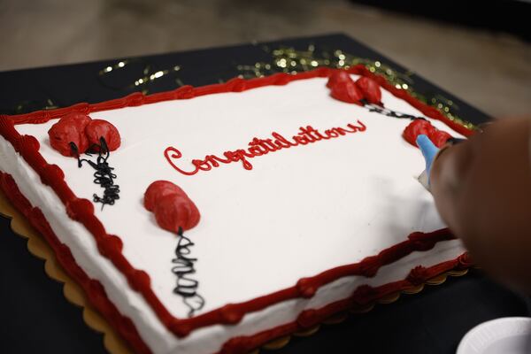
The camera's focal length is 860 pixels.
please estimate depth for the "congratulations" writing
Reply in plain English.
Maybe 860 millimetres.

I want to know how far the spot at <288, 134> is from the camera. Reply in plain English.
Close to 893 millimetres.

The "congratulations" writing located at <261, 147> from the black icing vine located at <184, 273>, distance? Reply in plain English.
About 207 millimetres.

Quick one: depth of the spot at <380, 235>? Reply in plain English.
783 millimetres or so.

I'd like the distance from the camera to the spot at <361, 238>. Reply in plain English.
773 millimetres.

